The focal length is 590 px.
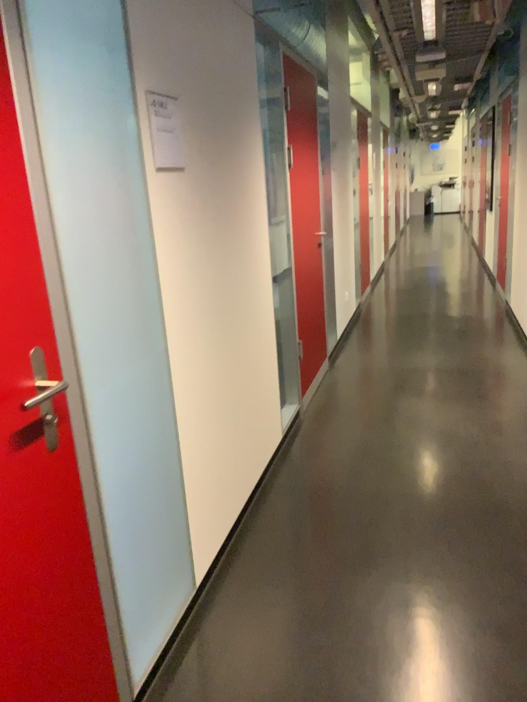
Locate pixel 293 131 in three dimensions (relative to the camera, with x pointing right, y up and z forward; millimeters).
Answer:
(198, 1338, 3713)

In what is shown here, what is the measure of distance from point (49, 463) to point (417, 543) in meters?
1.60

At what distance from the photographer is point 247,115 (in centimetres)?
257

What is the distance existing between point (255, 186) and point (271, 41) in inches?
39.7

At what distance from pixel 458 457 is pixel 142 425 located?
189 centimetres

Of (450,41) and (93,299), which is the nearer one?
(93,299)

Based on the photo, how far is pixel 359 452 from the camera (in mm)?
3146

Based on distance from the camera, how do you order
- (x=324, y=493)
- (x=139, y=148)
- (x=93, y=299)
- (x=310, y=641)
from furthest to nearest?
(x=324, y=493) > (x=310, y=641) > (x=139, y=148) > (x=93, y=299)

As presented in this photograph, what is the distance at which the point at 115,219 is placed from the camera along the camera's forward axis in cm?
156

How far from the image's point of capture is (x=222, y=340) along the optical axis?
7.62 feet

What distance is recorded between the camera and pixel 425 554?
226 cm

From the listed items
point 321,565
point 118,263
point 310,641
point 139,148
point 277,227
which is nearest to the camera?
point 118,263

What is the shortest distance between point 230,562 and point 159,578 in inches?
22.3

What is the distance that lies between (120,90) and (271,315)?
5.55ft

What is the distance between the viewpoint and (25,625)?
121cm

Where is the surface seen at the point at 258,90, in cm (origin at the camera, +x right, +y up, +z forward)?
(-2, 129, 300)

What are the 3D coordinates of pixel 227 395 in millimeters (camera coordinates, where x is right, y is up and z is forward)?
(-141, -210, 2395)

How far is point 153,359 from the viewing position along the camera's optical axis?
5.75ft

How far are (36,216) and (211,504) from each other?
4.50ft

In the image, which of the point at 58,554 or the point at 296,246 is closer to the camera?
the point at 58,554

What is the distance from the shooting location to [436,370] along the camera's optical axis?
14.4 feet

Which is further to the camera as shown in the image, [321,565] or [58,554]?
[321,565]

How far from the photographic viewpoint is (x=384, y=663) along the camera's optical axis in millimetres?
1771
